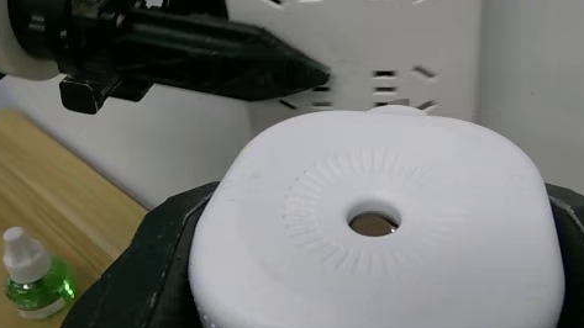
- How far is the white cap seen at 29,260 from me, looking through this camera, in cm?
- Approx. 36.3 cm
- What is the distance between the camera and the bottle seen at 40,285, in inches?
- Approx. 14.6 in
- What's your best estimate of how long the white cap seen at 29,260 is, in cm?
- Approx. 4.3 cm
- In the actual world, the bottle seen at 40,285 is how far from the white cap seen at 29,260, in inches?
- Approx. 0.9 in
